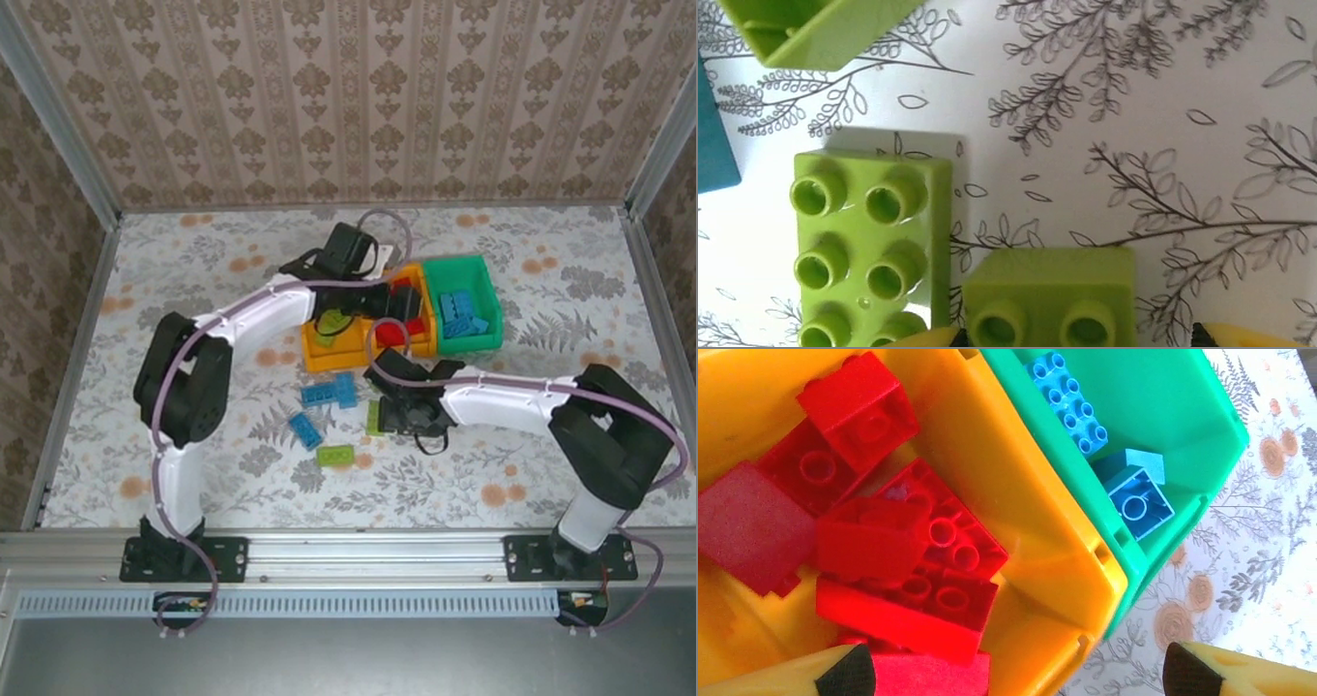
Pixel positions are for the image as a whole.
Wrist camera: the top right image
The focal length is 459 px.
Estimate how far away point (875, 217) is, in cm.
9.0
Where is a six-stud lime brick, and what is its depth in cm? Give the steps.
Location: (875, 260)
Edges: (795, 260), (950, 260)
Span in pixels = 950 - 795 = 155 px
Physical span ~ 3.1 cm
Depth = focal length * physical span / span in pixels = 459 * 3.1 / 155 = 9.2 cm
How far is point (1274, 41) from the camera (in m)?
0.087
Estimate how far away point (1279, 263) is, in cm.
9.4
